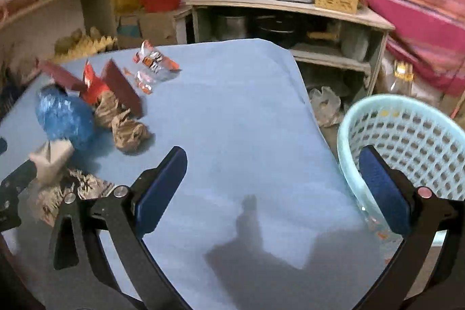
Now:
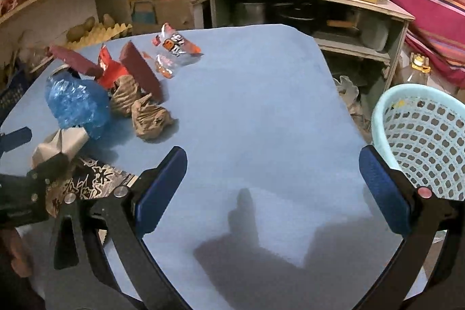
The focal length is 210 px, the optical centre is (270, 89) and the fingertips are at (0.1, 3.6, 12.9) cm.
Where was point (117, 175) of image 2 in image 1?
[99, 184]
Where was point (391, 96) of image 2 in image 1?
[362, 107]
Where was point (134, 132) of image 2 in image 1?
[114, 145]
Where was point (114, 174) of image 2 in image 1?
[97, 183]
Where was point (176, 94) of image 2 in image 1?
[155, 109]
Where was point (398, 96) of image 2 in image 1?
[369, 107]
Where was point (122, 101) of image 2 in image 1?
[104, 116]
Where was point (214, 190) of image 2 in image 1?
[196, 200]
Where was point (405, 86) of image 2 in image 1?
[378, 97]
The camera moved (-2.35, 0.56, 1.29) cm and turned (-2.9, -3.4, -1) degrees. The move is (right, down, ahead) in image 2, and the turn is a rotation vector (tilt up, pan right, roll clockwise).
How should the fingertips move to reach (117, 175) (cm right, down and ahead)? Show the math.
In image 1: (99, 184)
Lens distortion: too large to triangulate
Depth: about 14.9 cm
Right of the camera: about -14.7 cm
Down from the camera: about 8.2 cm
From the fingertips = (right, down, depth) - fingertips = (-14.7, 8.2, 14.9) - (0.1, 3.6, 12.9) = (-14.8, 4.6, 2.0) cm
Between the fingers? no
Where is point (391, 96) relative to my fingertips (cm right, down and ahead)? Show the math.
In image 1: (362, 107)
Lens distortion: too large to triangulate
Depth: about 25.5 cm
Right of the camera: about 16.7 cm
Down from the camera: about 0.9 cm
From the fingertips = (right, down, depth) - fingertips = (16.7, 0.9, 25.5) - (0.1, 3.6, 12.9) = (16.6, -2.7, 12.6) cm
Between the fingers? no
